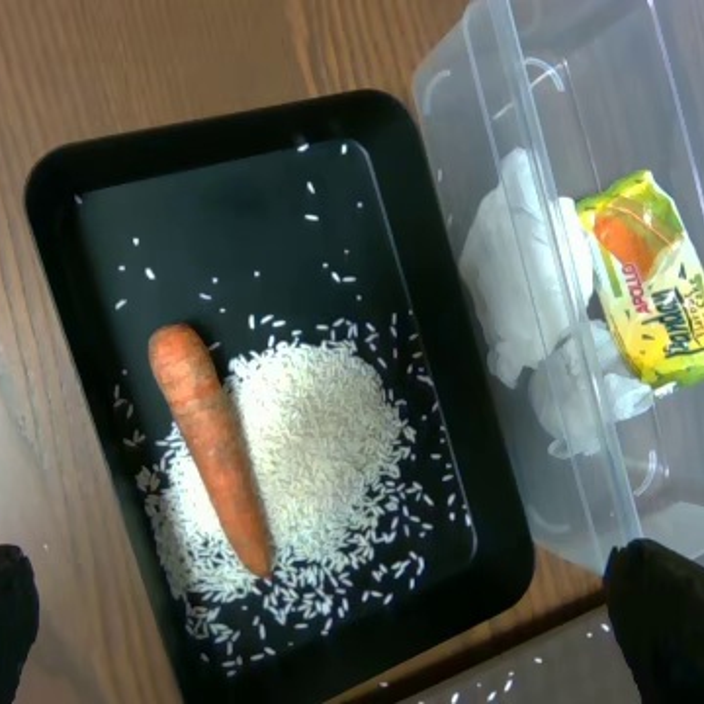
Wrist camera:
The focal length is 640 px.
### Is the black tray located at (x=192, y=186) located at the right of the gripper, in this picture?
No.

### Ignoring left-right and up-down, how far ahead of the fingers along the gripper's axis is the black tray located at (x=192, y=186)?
About 25.2cm.

